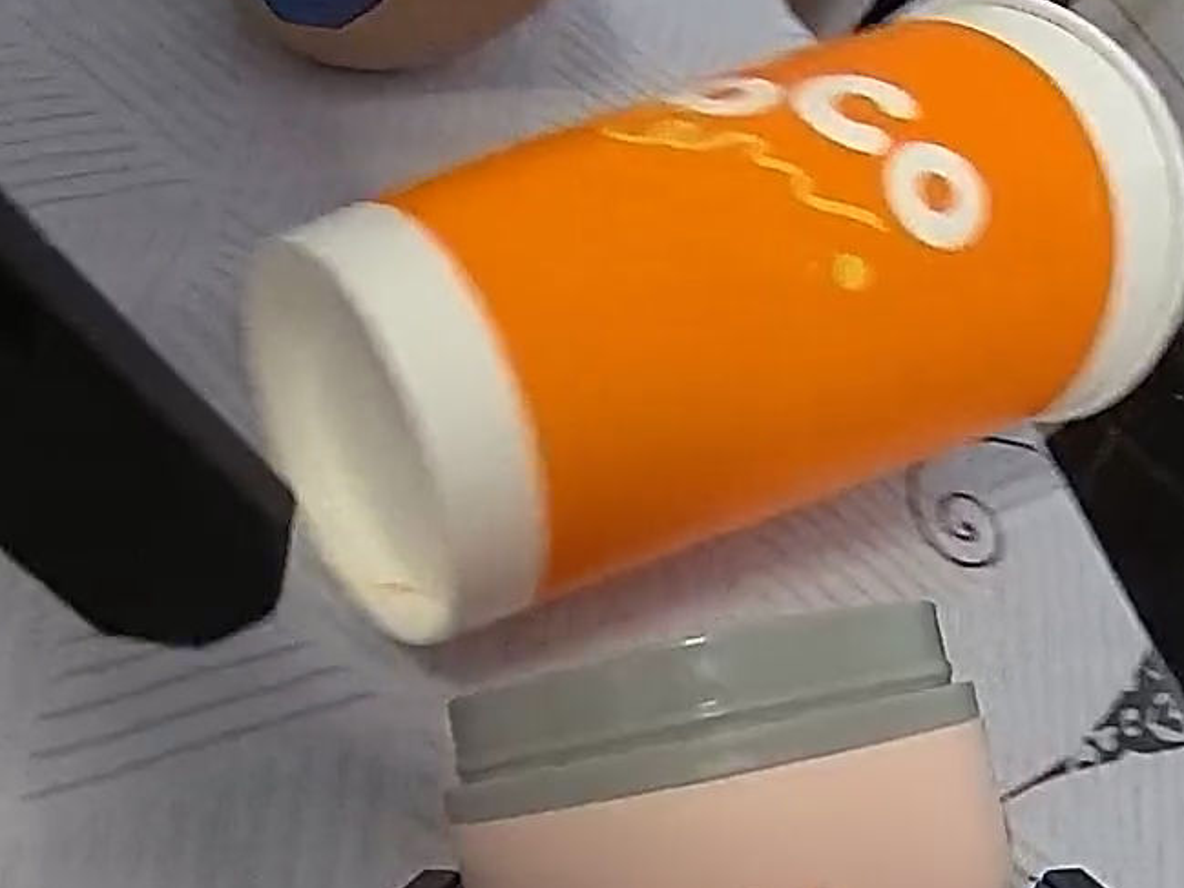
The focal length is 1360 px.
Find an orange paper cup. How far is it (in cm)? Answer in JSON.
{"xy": [643, 330], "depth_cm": 17.2}
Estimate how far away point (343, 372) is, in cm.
17.3
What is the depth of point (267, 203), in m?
0.225
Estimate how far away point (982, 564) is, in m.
0.269
